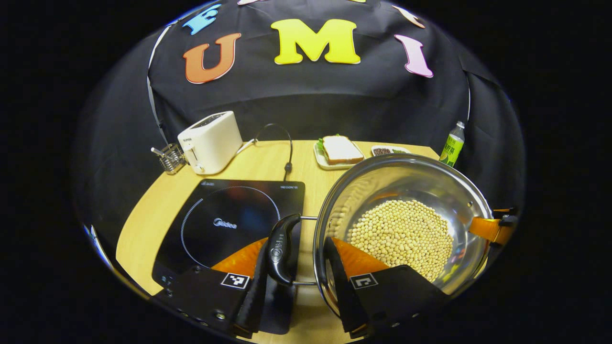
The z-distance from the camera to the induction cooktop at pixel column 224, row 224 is 22cm.
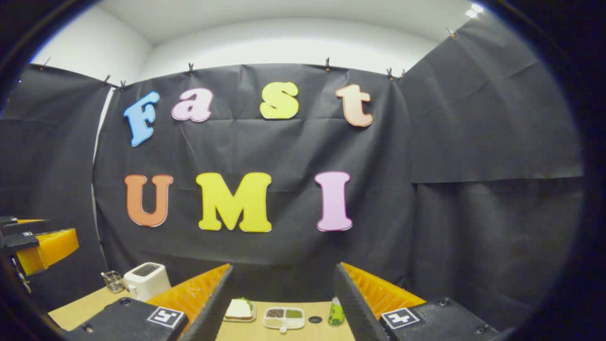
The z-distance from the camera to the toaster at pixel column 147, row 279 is 49cm.
